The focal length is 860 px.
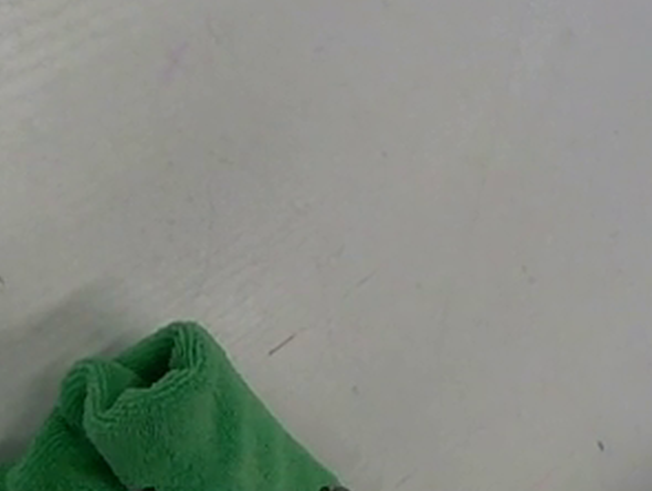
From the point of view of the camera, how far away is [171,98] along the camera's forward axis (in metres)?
0.233

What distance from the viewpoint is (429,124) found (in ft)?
0.914

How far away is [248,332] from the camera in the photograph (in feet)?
0.796

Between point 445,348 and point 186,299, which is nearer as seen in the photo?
point 186,299

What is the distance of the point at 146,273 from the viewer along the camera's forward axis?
0.746 ft

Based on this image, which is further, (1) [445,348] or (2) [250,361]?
(1) [445,348]

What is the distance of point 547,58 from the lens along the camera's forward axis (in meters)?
0.306

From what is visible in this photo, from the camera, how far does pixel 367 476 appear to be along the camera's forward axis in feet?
0.864

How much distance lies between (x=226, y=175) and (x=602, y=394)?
16.9 cm

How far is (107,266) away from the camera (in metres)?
0.222

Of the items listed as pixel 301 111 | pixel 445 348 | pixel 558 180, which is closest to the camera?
pixel 301 111

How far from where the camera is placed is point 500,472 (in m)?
0.292

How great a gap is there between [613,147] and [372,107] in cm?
10.7

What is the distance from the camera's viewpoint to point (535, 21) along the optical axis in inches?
11.95

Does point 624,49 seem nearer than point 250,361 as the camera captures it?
No

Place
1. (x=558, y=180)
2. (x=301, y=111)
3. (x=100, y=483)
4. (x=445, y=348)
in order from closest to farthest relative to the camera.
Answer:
(x=100, y=483), (x=301, y=111), (x=445, y=348), (x=558, y=180)

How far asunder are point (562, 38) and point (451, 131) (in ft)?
0.197

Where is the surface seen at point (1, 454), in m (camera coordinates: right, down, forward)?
(-0.081, 0.052, 0.206)

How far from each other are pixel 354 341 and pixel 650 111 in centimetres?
15.5

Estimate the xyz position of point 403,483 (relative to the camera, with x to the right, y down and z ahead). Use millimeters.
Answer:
(25, 76, 270)

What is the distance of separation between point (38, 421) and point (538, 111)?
19.3 cm

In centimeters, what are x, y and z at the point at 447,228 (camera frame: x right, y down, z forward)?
(3.9, -0.5, 28.1)

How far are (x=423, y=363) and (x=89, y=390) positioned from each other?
0.392 ft
